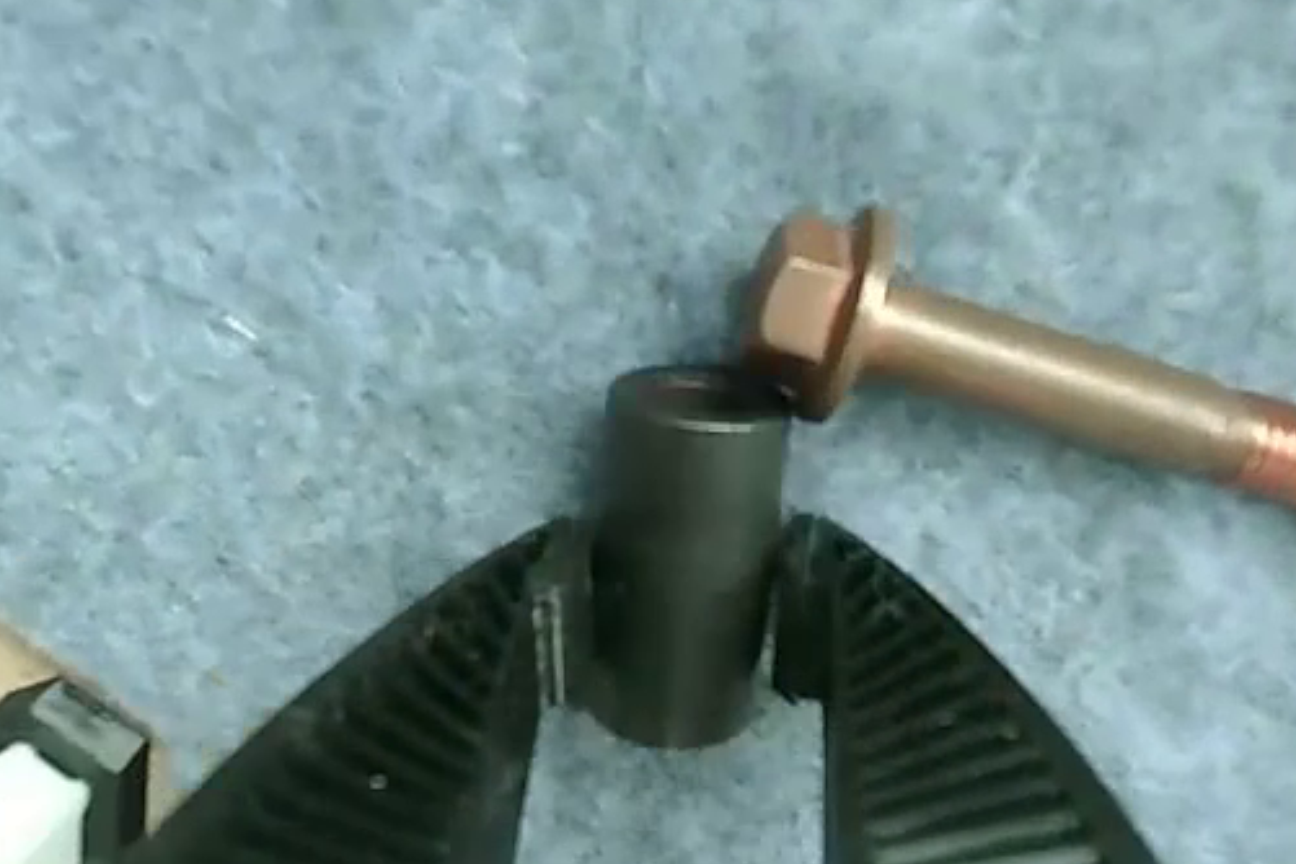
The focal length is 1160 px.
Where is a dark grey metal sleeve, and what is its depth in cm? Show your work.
Position in the image: (689, 529)
Endpoints: (670, 747), (697, 368)
Size in the image = √((697 − 670)² + (747 − 368)²) = 380 px
Physical size ≈ 3.8 cm
Distance from the camera = focal length × physical size / size in the image = 1160 × 3.8 / 380 = 11.6 cm
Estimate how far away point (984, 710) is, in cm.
9.4
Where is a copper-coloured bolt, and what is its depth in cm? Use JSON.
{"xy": [831, 319], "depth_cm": 10.3}
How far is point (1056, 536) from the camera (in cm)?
12.2
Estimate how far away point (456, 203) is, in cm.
11.6
